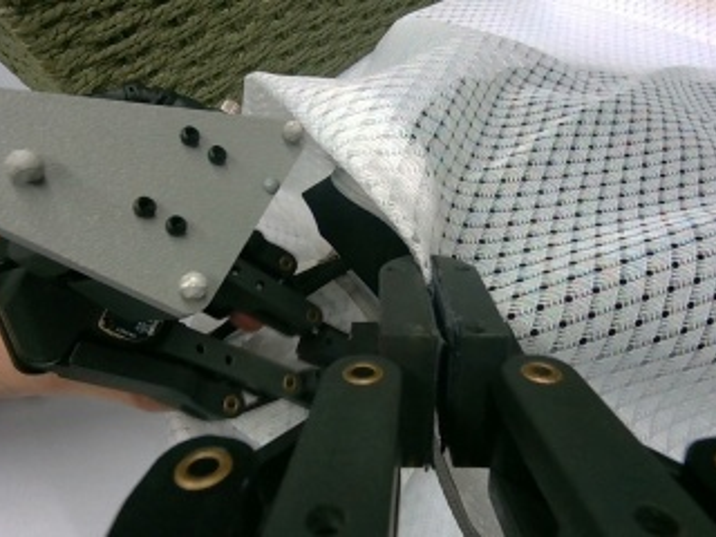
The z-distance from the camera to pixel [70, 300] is 13 cm.
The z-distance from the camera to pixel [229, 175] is 11 cm.
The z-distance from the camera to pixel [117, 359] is 14 cm.
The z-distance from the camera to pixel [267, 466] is 6 cm.
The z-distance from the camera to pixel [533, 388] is 7 cm.
